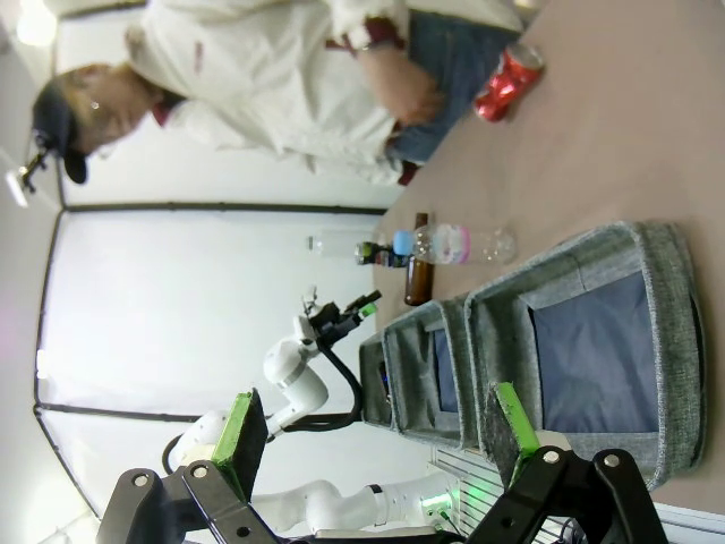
Depth check: is the Can basket at <668, 329> in front of the red can at <510, 79> from the camera's point of view?
Yes.
what is distance between the Can basket at <668, 329> and the red can at <510, 79>
In inches, please.
15 in.
If you measured straight from the surface at <51, 390> to the surface at <257, 265> with a ruler, what would you get (inches)?
43 in.
Tell me the distance from the camera to the surface at <232, 100>. In inches, please.
28 in.
How far is the surface at <51, 390> from where the picture was taken (inches)?
53 in.
depth of the surface at <109, 468> relative to the surface at <381, 507>, how much more
In inches, please.
17 in.
What's the distance from my viewpoint to the surface at <257, 265> (inches)?
65 in.
is the surface at <417, 409> behind the surface at <325, 217> depth-wise
No.
